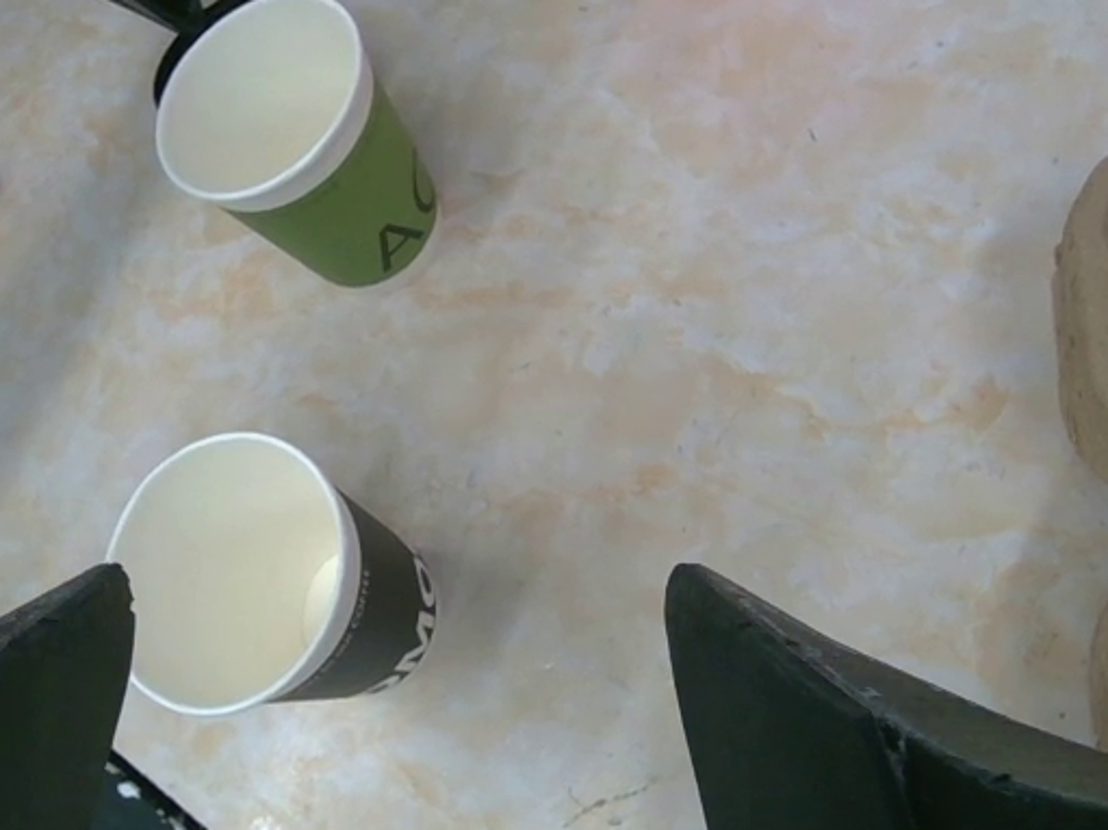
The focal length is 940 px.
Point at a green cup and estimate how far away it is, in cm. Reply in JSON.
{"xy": [265, 68], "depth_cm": 37.3}
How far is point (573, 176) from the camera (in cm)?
40.8
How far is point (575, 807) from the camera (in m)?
0.332
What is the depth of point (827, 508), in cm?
32.7
